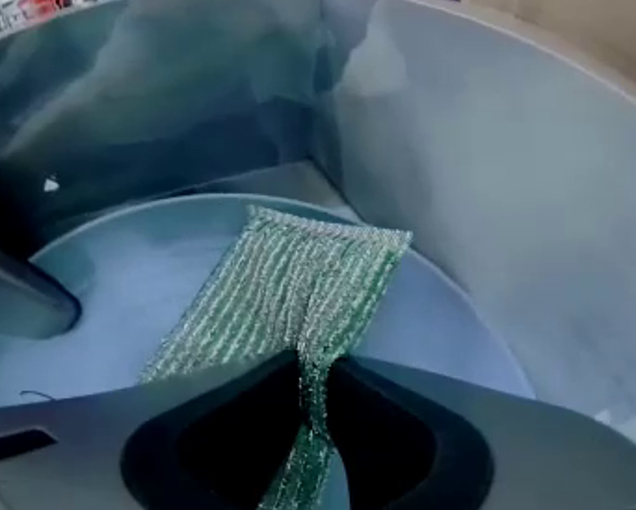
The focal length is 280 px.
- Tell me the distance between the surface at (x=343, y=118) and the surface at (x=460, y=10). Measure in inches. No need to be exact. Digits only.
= 4
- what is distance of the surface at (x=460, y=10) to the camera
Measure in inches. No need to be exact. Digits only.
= 3
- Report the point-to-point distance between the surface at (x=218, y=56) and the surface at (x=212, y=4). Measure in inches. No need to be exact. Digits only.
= 1
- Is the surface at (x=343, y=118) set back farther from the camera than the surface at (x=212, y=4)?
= Yes
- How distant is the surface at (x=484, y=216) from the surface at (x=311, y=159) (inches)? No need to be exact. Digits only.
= 6
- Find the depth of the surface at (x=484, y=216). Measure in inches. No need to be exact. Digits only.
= 4
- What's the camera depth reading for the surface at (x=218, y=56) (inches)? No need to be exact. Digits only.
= 5
